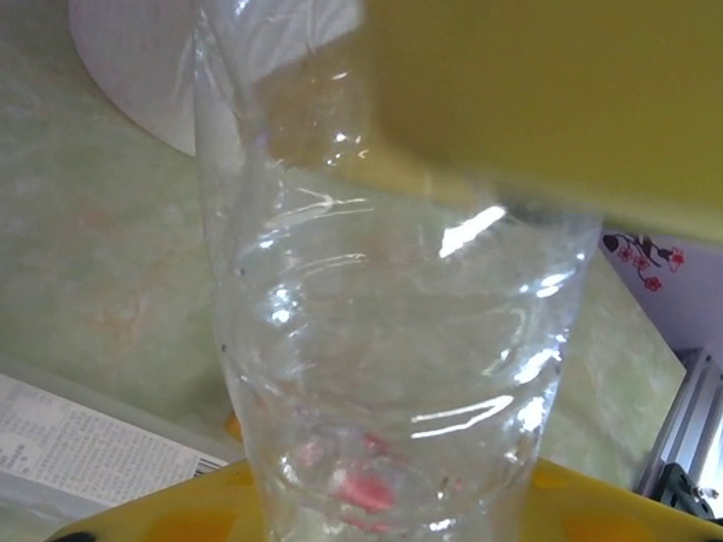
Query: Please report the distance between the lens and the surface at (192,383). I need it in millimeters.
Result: 319
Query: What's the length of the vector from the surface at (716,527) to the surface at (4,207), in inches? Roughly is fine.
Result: 14
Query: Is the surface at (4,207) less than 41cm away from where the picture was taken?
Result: Yes
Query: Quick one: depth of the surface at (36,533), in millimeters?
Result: 252
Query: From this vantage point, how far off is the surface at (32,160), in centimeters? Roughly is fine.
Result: 33
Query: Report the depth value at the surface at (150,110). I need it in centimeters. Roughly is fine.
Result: 36
